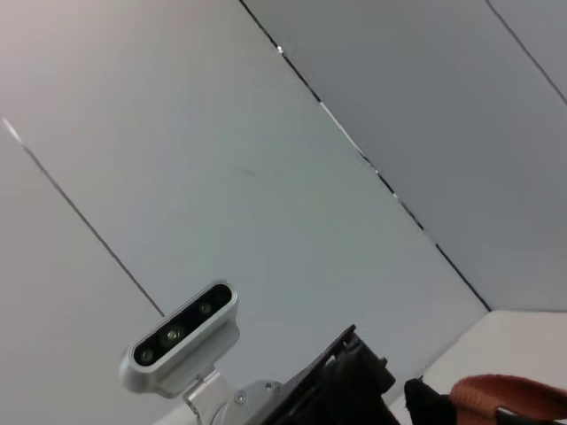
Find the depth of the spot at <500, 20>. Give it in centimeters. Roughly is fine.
59 cm
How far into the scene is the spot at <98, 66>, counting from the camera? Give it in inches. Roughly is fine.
34 in
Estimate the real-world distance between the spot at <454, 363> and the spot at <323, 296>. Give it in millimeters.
238 mm
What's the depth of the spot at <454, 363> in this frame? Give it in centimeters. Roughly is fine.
89 cm
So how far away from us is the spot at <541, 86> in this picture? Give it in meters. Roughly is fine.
0.59 m
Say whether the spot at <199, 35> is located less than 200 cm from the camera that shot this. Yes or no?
Yes
